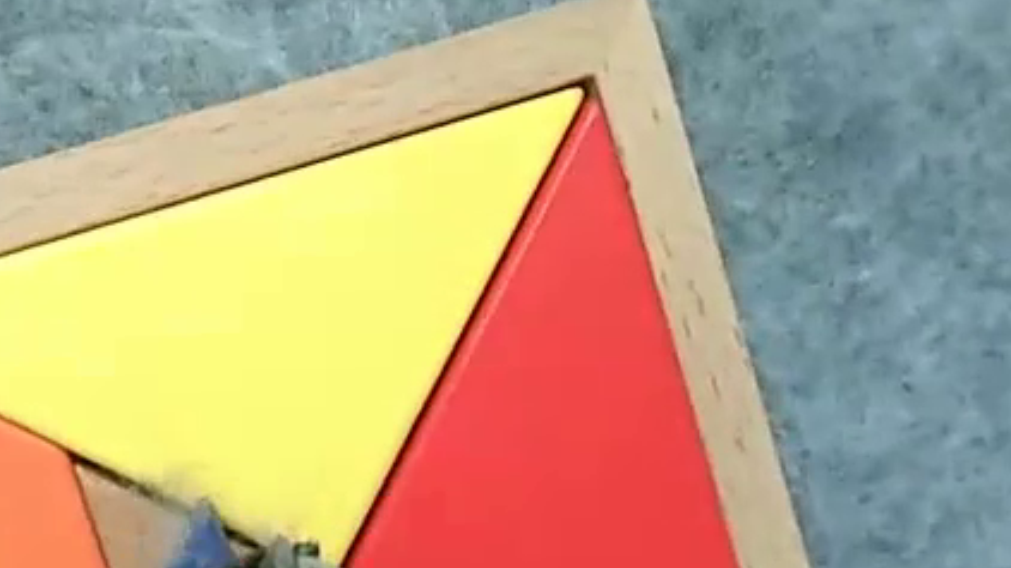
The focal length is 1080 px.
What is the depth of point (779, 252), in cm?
14.6
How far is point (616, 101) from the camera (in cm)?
13.4
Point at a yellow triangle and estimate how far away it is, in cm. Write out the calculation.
Position in the image: (235, 346)
Opposite edges: (195, 199), (295, 534)
Apparent size = sqrt((295 - 195)**2 + (534 - 199)**2) = 350 px
Actual size ~ 4.2 cm
Distance from the camera = focal length * actual size / apparent size = 1080 * 4.2 / 350 = 13.0 cm
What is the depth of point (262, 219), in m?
0.129
